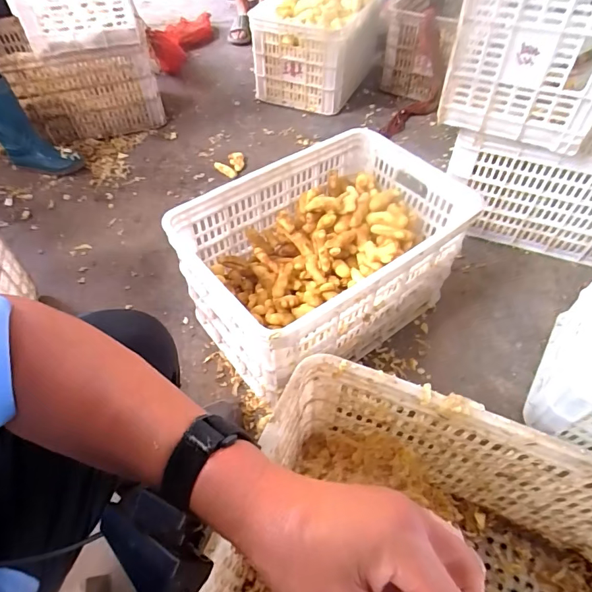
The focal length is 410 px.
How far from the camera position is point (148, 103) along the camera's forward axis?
140.9 centimetres

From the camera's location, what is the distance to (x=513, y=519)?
2.169ft

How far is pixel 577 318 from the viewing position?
887mm

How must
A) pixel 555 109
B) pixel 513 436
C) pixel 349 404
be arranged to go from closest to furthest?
pixel 513 436
pixel 349 404
pixel 555 109

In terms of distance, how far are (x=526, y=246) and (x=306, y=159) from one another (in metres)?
0.637

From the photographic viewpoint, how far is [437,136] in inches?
55.86

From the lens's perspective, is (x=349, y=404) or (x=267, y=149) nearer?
(x=349, y=404)

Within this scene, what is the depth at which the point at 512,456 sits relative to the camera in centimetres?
54.0

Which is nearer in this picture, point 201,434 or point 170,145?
point 201,434

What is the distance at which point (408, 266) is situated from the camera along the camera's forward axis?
2.283 ft

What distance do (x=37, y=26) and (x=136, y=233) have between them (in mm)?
614

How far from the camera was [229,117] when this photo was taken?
1551 mm

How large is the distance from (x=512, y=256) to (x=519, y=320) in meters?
0.204

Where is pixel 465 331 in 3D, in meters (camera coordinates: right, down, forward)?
(0.390, 0.083, 0.938)

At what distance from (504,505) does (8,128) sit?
152.0 centimetres

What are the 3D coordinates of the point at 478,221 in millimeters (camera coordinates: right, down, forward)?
(483, -196, 1079)

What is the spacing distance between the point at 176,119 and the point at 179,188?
1.401 ft

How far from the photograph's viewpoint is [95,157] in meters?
1.363

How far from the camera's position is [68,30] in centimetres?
111.5

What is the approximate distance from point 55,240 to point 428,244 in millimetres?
992

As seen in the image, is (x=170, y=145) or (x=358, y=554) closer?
(x=358, y=554)

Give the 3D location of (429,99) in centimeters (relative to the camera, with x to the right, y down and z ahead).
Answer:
(49.1, -72.4, 150.3)

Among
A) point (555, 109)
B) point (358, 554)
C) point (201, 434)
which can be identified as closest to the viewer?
point (358, 554)
